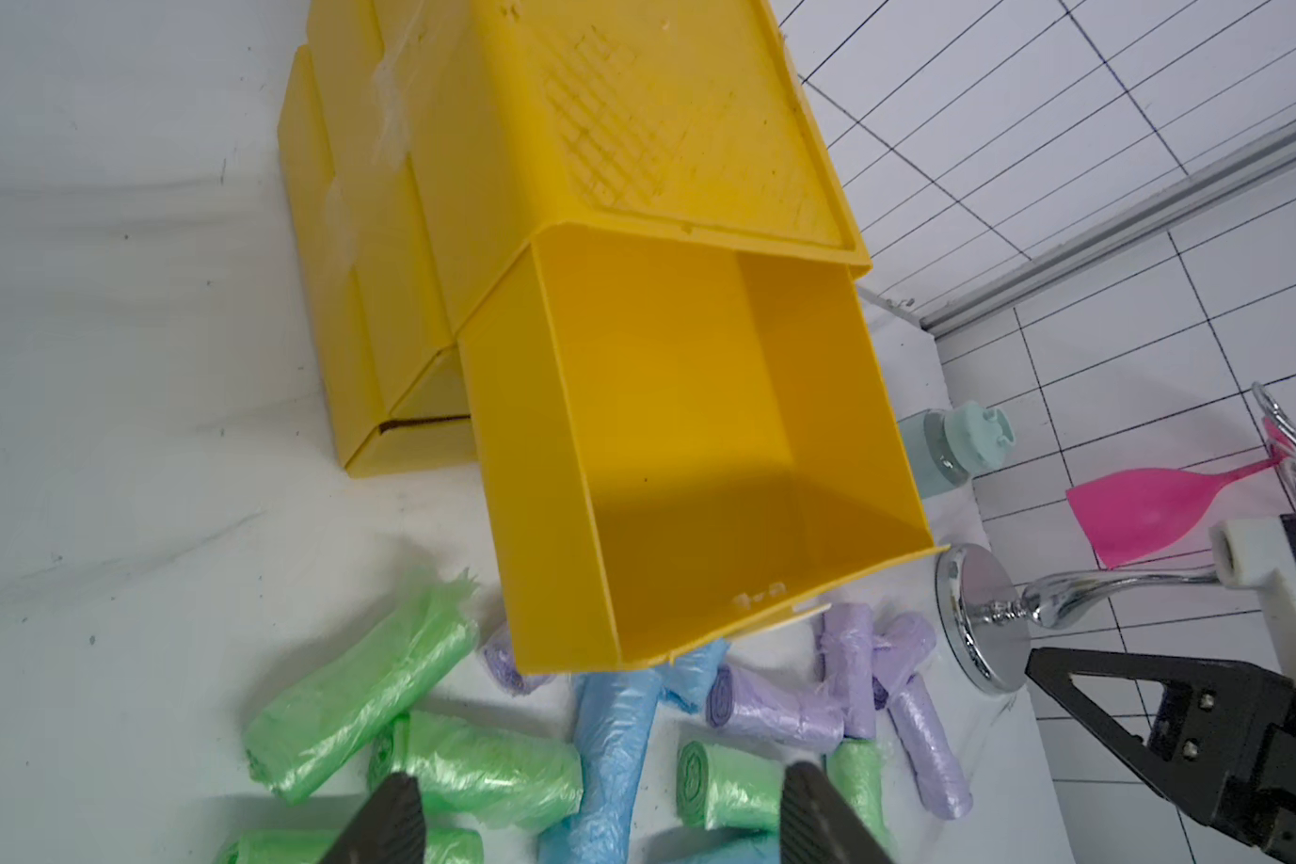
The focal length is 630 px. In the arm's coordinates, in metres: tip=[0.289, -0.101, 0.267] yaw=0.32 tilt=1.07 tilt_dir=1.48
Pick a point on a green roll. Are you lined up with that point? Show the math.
Green roll: at (497, 776)
Where the gripper would land if it went straight down: (252, 776)
Offset right in the image ≈ 0.106 m
Offset up in the image ≈ 0.000 m
Image right, in the arm's axes = (cos(yaw), sin(yaw)) = (cos(0.32), sin(0.32)) = (0.949, 0.315)
Image up, in the arm's axes = (-sin(yaw), cos(yaw)) = (-0.315, 0.949)
Move = offset right × image right + offset up × image up = 0.106 × (0.949, 0.315) + 0.000 × (-0.315, 0.949) = (0.101, 0.033) m
Goal = tip + move = (0.289, -0.101) + (0.101, 0.033) = (0.390, -0.068) m
Length of the move = √(0.101² + 0.033²) = 0.106 m
Lined up (within 0.02 m)? 0.106 ≥ 0.02, so no
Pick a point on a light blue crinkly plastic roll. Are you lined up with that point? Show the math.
Light blue crinkly plastic roll: at (698, 674)
Where the gripper would land if it went straight down: (252, 776)
Offset right in the image ≈ 0.245 m
Offset up in the image ≈ 0.053 m
Image right, in the arm's axes = (cos(yaw), sin(yaw)) = (cos(0.32), sin(0.32)) = (0.949, 0.315)
Image up, in the arm's axes = (-sin(yaw), cos(yaw)) = (-0.315, 0.949)
Move = offset right × image right + offset up × image up = 0.245 × (0.949, 0.315) + 0.053 × (-0.315, 0.949) = (0.216, 0.127) m
Goal = tip + move = (0.289, -0.101) + (0.216, 0.127) = (0.505, 0.026) m
Length of the move = √(0.216² + 0.127²) = 0.251 m
Lined up (within 0.02 m)? 0.251 ≥ 0.02, so no
